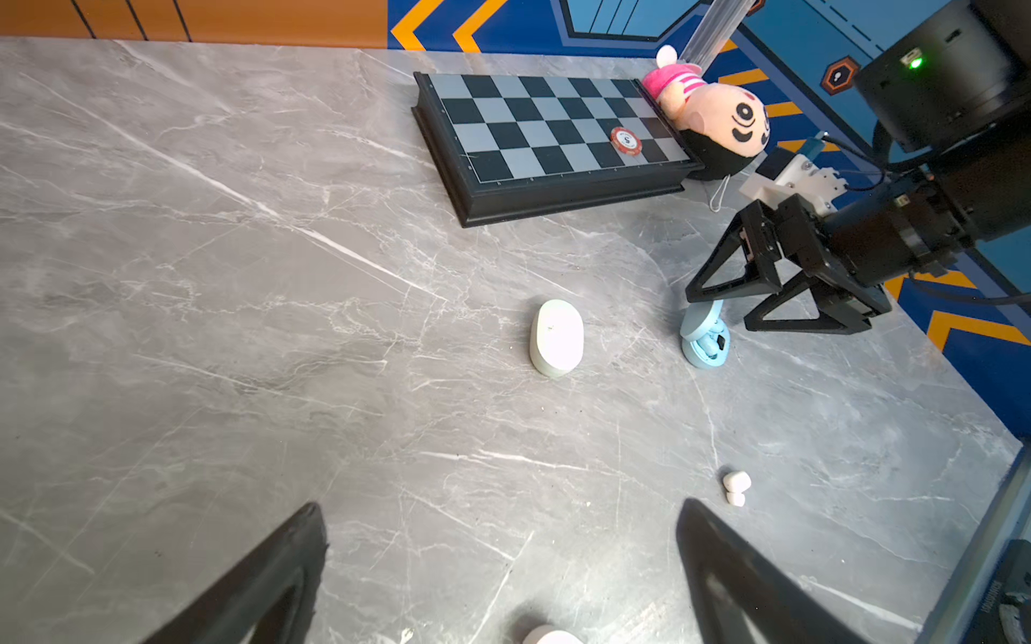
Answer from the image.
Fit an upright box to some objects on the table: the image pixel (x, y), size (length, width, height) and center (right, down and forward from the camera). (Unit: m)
- white round object: [557, 340], [0.058, 0.041, 0.026], [0.030, 0.015, 0.299] m

